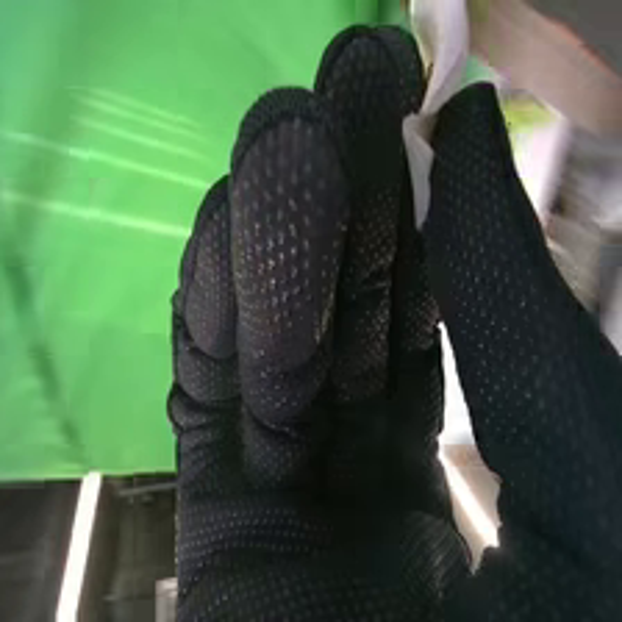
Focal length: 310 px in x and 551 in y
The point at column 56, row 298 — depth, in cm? 97.6 centimeters.
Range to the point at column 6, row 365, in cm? 96.9 centimeters.
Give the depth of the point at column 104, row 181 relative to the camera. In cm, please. 95.1 centimeters.
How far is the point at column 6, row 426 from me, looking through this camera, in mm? 1008 millimeters.
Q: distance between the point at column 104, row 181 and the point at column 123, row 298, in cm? 21.9 centimeters.
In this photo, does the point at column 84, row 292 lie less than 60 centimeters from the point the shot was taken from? No.
